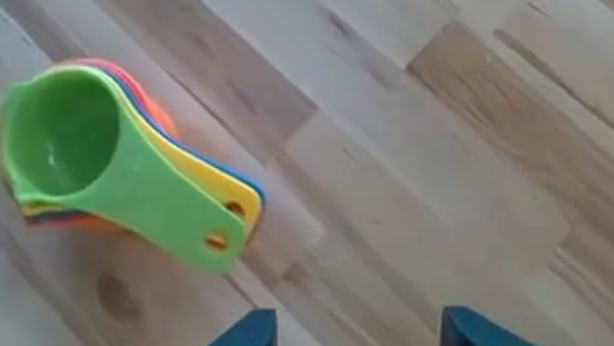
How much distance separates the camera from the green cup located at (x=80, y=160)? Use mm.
335 millimetres
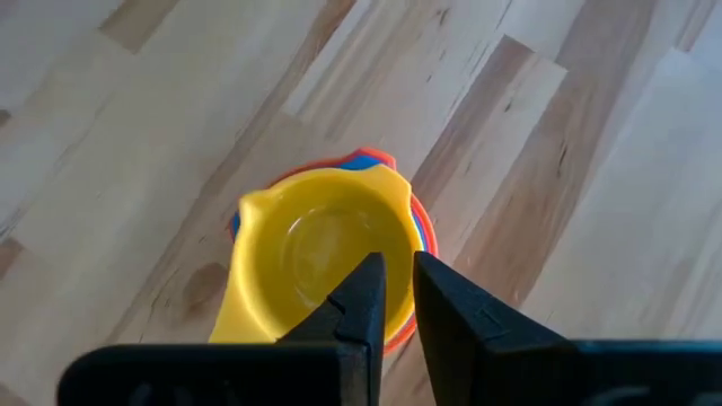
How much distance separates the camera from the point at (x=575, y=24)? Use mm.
224 millimetres
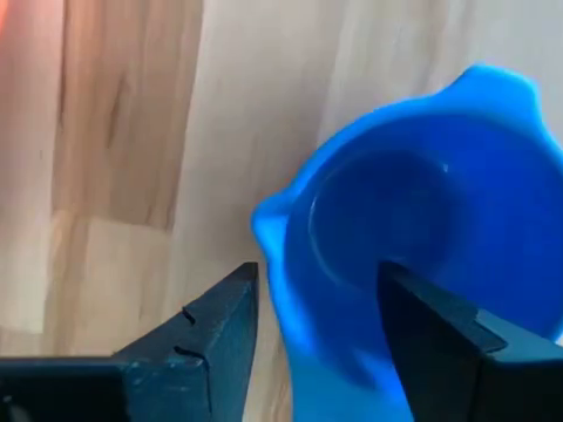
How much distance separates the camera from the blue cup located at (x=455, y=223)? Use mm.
125 millimetres
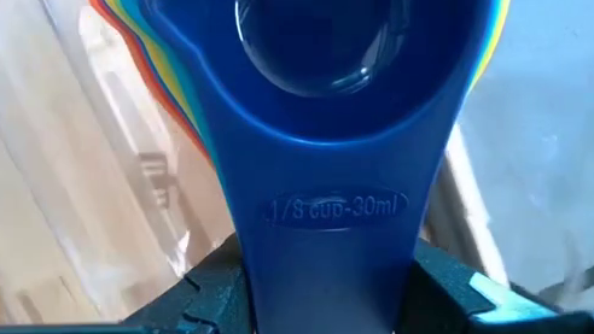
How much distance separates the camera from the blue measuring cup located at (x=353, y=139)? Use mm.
73 millimetres
